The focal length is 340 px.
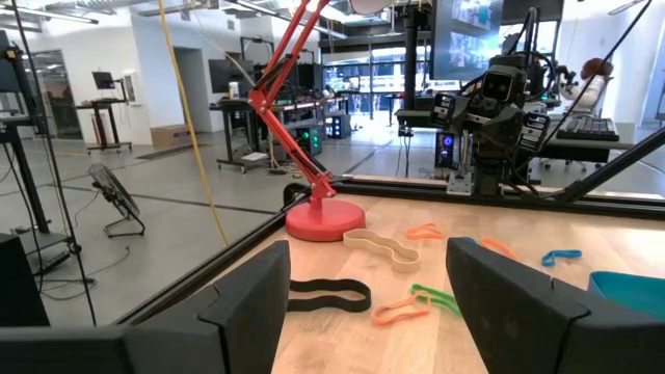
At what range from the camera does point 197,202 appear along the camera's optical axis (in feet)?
10.49

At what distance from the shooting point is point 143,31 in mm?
5206

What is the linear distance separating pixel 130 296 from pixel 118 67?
4826 millimetres

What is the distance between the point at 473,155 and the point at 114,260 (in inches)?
89.99

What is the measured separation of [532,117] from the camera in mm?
517

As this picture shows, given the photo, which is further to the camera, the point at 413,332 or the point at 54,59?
the point at 54,59

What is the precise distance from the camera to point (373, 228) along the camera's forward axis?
0.61 meters

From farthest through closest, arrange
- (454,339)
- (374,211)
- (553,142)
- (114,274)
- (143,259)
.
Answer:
(143,259) → (114,274) → (553,142) → (374,211) → (454,339)

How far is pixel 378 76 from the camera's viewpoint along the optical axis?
478.2 centimetres

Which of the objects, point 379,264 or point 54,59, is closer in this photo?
point 379,264

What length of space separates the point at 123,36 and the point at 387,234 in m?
6.14

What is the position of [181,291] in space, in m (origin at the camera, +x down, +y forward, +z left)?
(0.123, 0.408, 0.188)

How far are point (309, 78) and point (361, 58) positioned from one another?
80.1 cm

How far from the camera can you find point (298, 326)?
36.1 centimetres

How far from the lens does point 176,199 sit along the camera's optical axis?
327.6 cm

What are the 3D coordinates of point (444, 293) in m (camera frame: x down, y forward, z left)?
(0.125, 0.408, -0.132)

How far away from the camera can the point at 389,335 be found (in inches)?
13.59
